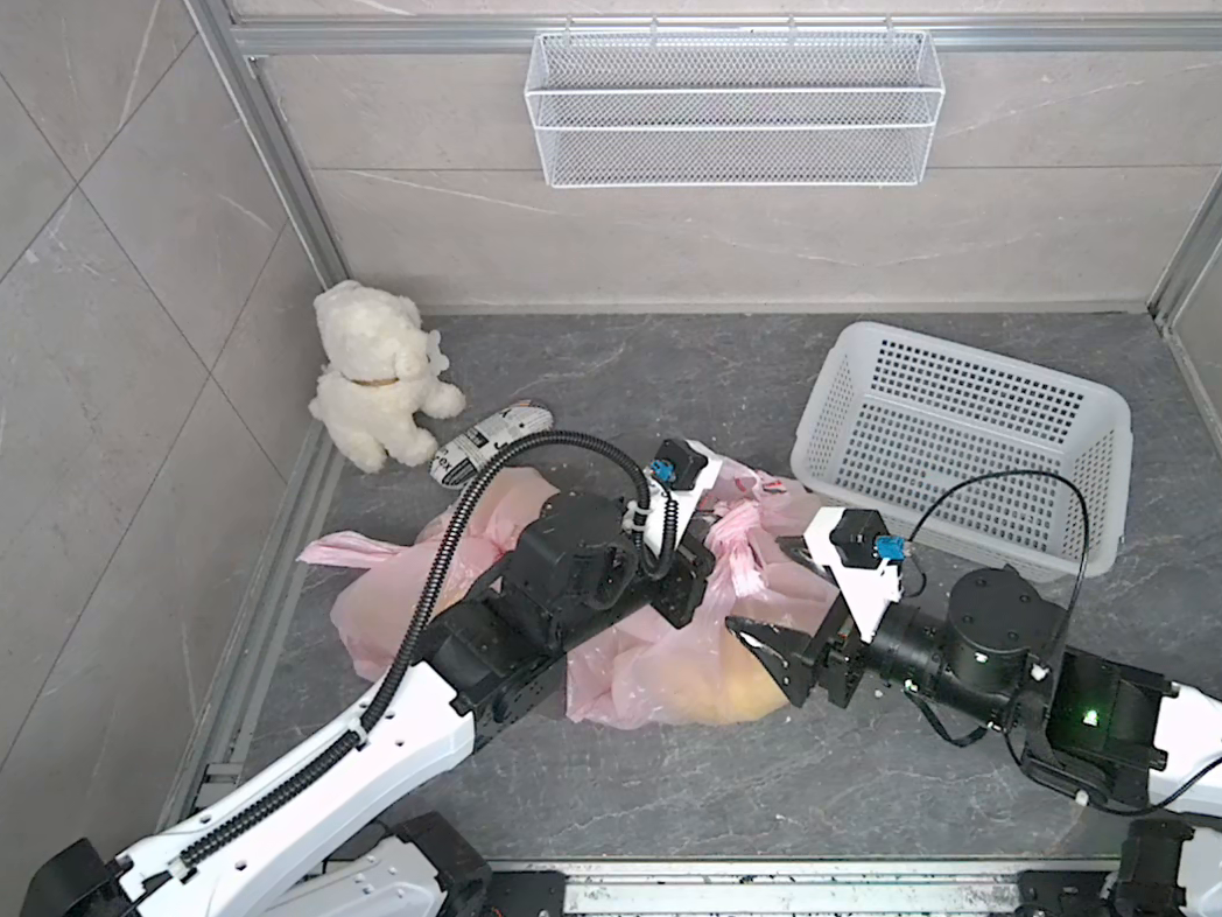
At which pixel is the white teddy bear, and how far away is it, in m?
(378, 391), 0.997 m
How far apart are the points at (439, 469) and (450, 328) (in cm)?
27.9
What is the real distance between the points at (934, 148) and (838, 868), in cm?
72.5
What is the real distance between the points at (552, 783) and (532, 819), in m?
0.036
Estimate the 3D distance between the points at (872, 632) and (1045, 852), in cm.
38.0
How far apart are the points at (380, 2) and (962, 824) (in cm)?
103.4
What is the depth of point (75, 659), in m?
0.747
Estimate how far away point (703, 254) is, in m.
1.196
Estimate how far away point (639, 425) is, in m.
1.108
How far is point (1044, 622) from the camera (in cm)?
50.9
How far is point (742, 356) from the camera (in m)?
1.182
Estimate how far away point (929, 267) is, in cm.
121.5
